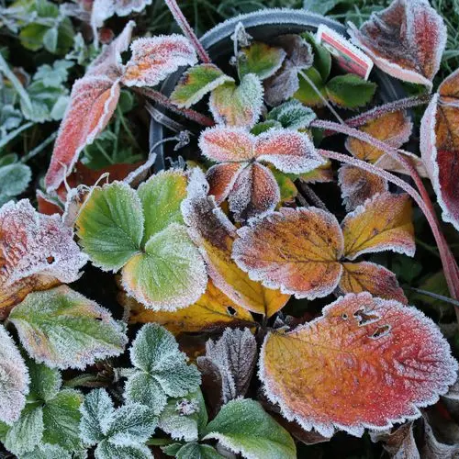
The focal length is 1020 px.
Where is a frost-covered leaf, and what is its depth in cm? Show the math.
Location: (362, 378)
Endpoints: (261, 378), (450, 354)
Span in pixels = √((450 - 261)² + (378 - 354)²) = 191 px
True span ≈ 12.5 cm
Depth = focal length · true span / span in pixels = 1020 · 12.5 / 191 = 66.8 cm
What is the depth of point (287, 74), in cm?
77.1
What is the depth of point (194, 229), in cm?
68.9
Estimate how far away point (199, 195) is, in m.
0.690
